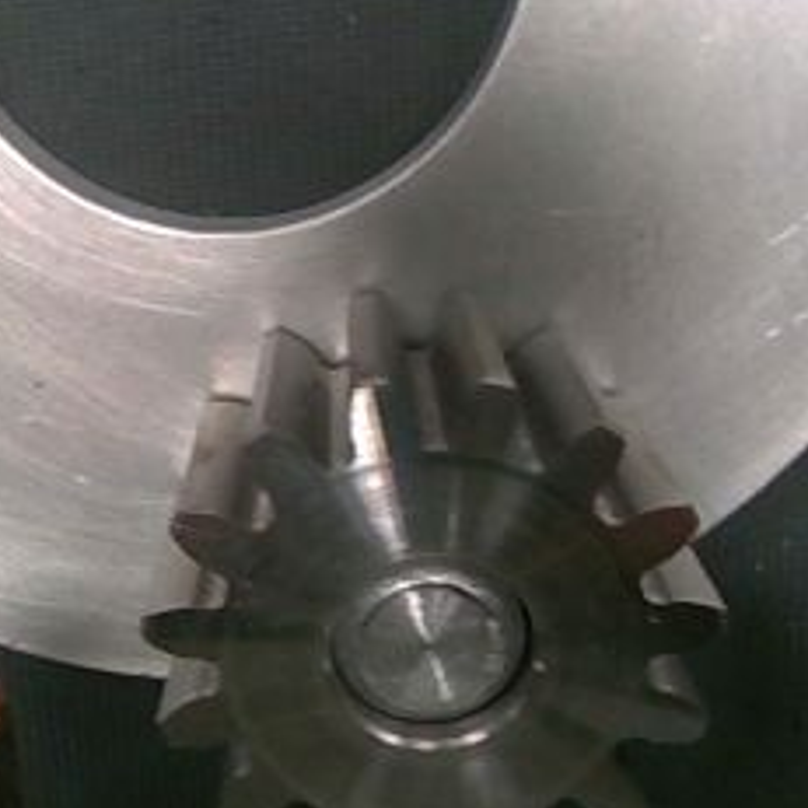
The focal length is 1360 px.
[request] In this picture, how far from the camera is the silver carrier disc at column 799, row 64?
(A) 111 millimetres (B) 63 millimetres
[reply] (A) 111 millimetres
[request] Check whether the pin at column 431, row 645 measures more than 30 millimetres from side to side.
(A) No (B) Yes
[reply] (A) No
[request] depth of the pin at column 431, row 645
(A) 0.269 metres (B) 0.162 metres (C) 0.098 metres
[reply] (C) 0.098 metres
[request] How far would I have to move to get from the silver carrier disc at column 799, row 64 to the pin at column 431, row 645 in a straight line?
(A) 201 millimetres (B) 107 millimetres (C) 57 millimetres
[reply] (C) 57 millimetres
